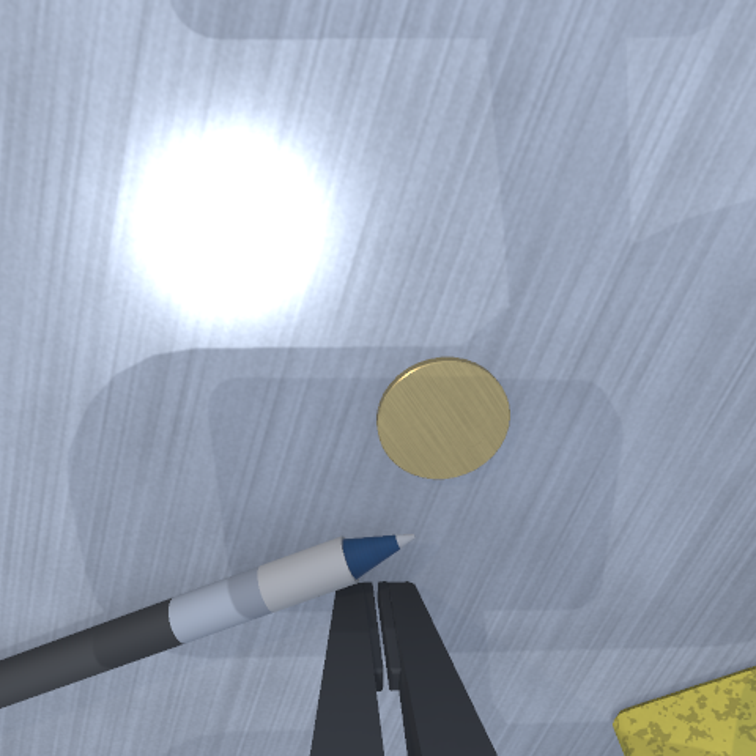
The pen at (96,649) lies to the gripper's left.
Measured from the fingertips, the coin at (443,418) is 3.7 centimeters away.
